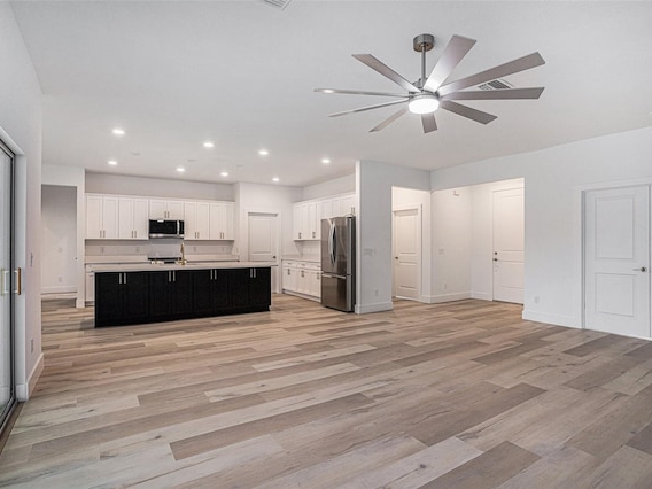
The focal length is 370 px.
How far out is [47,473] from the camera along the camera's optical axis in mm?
1999

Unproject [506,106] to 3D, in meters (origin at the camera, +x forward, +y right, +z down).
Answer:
(4.02, 1.95, -1.50)

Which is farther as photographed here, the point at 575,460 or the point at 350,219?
the point at 350,219

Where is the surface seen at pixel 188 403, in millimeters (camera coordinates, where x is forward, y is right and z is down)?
(2876, -1058, 1226)

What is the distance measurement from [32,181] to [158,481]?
2682mm

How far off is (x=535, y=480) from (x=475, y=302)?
20.2 feet

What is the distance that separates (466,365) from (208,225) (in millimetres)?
6755

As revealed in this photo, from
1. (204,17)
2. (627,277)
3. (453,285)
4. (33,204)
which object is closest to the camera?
(204,17)

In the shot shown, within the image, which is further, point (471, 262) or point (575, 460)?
point (471, 262)

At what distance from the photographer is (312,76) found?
130 inches

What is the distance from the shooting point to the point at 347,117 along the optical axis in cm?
436

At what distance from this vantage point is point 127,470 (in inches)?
79.9

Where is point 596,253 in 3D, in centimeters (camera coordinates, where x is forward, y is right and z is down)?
(527, 383, 12)

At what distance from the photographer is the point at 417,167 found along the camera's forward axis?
722 centimetres

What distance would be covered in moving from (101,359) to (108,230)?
4.72m

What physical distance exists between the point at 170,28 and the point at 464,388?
11.8 ft

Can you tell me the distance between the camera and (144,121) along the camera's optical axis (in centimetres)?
455

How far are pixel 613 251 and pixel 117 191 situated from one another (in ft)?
29.9

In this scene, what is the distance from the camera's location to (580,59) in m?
2.99

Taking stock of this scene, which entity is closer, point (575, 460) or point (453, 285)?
point (575, 460)

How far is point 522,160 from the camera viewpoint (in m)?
6.01

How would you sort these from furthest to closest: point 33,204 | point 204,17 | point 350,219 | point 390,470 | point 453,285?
point 453,285 > point 350,219 > point 33,204 > point 204,17 > point 390,470

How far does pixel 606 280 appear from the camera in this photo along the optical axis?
5176 mm
